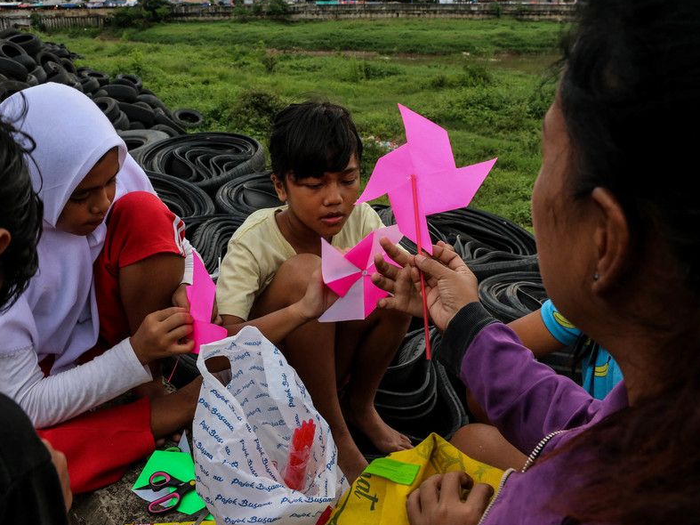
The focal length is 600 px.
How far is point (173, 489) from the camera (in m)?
1.681
